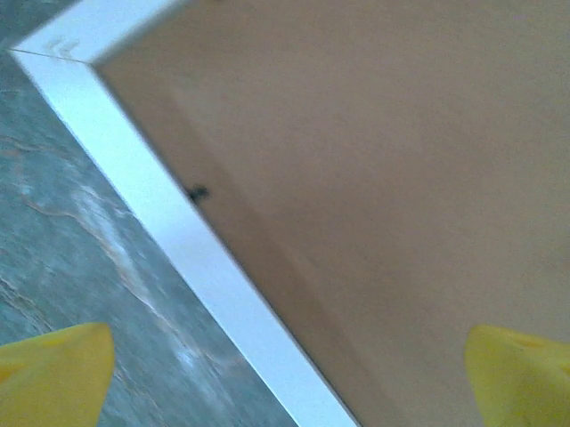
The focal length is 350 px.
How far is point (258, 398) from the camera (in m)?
0.15
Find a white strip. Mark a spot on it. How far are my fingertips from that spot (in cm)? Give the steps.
Where the fingertips would meet: pixel (290, 341), depth ≈ 9.3 cm
White strip: pixel (74, 91), depth ≈ 12.0 cm
Ahead = object depth - fingertip depth = 12.0 - 9.3 = 2.7 cm
Right of the fingertips ≈ -7.5 cm
Down from the fingertips ≈ -7.7 cm
Straight-line distance = √(ahead² + right² + down²) = √(2.7² + (-7.5)² + (-7.7)²) = 11.1 cm
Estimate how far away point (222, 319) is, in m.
0.13
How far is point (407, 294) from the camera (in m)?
0.14
